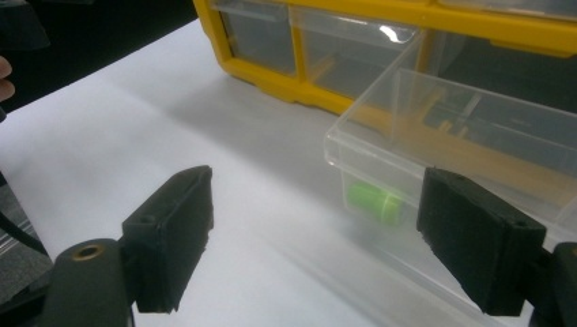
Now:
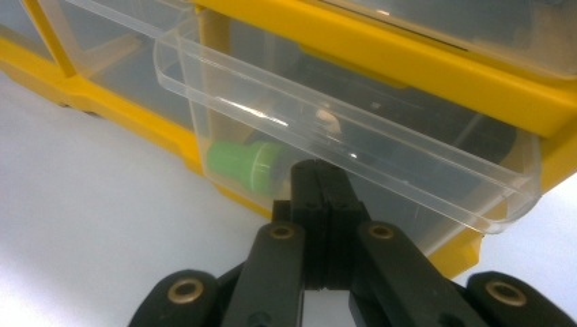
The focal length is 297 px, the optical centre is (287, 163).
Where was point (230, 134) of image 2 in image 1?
[435, 100]
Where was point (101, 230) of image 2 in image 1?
[334, 171]
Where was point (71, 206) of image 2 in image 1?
[313, 158]
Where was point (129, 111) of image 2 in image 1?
[342, 101]
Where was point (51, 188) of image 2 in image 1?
[299, 148]
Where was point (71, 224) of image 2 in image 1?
[316, 167]
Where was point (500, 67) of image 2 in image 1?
out of view
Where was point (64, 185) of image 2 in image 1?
[306, 147]
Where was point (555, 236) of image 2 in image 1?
out of view
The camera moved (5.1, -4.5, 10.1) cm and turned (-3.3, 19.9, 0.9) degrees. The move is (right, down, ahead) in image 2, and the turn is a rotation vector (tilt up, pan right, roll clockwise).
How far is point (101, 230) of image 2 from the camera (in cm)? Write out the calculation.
In image 1: (334, 171)
Lens distortion: small
With the camera's turn undone = (334, 171) rotated by (3.3, -19.9, -0.9) degrees = (230, 154)
Disparity in x = 230 − 101 = 129 px
Pixels from centre = 230 − 287 = -57 px
Depth = (focal length × move right − pixels from centre × move ahead) / disparity = (297 × 5.1 − (-57) × 10.1) / 129 = (1514.7 − (-575.7)) / 129 = 2090.4 / 129 = 16.2 cm
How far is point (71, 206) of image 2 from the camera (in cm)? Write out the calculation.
In image 1: (313, 158)
Lens distortion: small
With the camera's turn undone = (313, 158) rotated by (3.3, -19.9, -0.9) degrees = (208, 141)
Disparity in x = 208 − 71 = 137 px
Pixels from centre = 208 − 287 = -79 px
Depth = (focal length × move right − pixels from centre × move ahead) / disparity = (297 × 5.1 − (-79) × 10.1) / 137 = (1514.7 − (-797.9)) / 137 = 2312.6 / 137 = 16.9 cm
